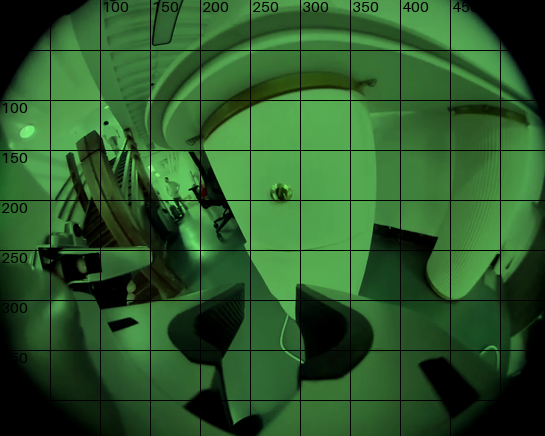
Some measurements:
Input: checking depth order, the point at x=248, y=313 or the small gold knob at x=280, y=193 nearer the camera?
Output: small gold knob at x=280, y=193
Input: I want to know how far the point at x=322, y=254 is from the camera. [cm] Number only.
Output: 21.0
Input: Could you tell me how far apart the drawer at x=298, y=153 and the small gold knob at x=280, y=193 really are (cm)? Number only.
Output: 5.1
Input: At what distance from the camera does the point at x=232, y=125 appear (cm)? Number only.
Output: 13.2
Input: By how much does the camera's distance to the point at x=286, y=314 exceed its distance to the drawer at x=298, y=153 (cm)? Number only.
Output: 38.0
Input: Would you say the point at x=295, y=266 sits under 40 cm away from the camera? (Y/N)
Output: Y
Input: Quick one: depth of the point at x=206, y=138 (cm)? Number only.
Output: 17.0
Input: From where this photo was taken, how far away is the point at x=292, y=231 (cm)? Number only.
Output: 19.2
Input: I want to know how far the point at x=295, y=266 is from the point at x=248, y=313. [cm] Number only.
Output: 54.2
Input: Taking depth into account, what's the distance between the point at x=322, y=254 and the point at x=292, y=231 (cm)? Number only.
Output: 7.2
